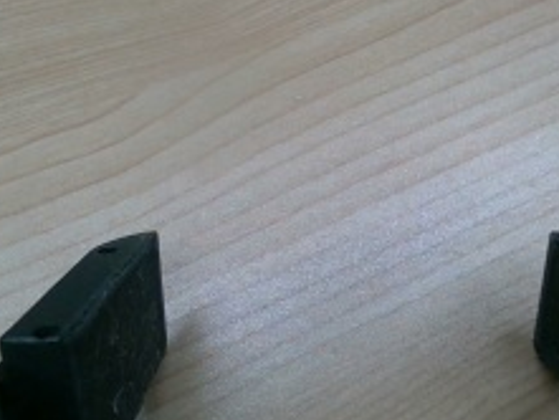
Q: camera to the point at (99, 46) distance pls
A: About 15 cm.
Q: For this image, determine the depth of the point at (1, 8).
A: About 16 cm.
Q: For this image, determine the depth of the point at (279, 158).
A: About 13 cm.
